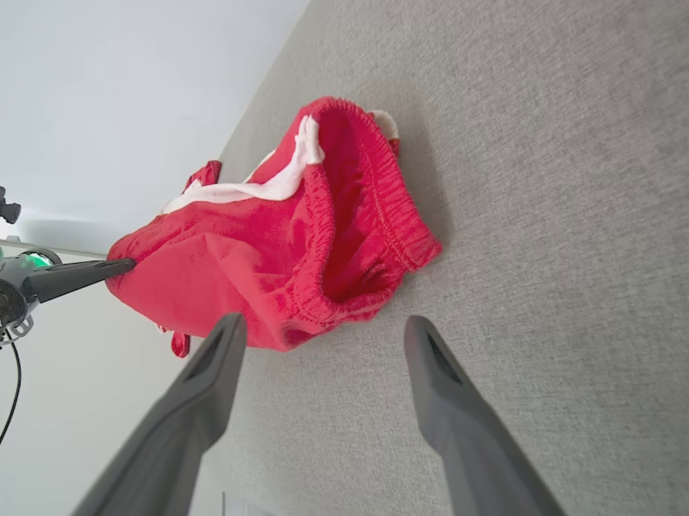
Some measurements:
how far away is the point at (437, 297) from the camera in this shot
[A] 13 inches
[B] 7 inches
B
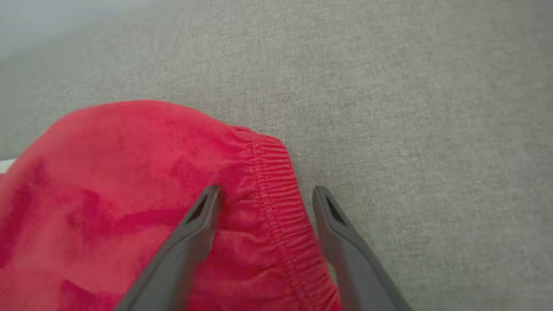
how far away is the point at (78, 97) from the camera in this shot
[A] 7 inches
[B] 3 inches
A
